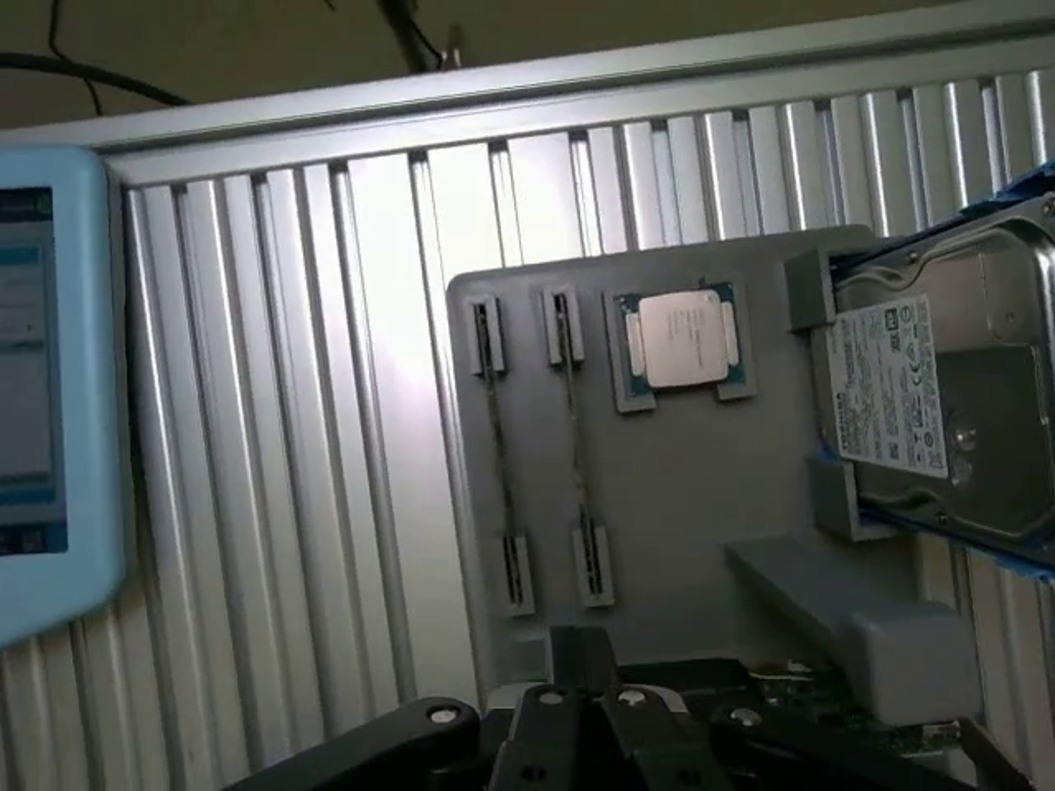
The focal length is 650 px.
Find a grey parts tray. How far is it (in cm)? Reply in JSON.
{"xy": [694, 470], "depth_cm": 31.0}
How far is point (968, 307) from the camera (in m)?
0.19
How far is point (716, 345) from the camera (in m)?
0.30
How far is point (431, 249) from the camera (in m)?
0.32
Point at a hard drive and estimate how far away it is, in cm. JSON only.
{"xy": [935, 355], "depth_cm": 21.0}
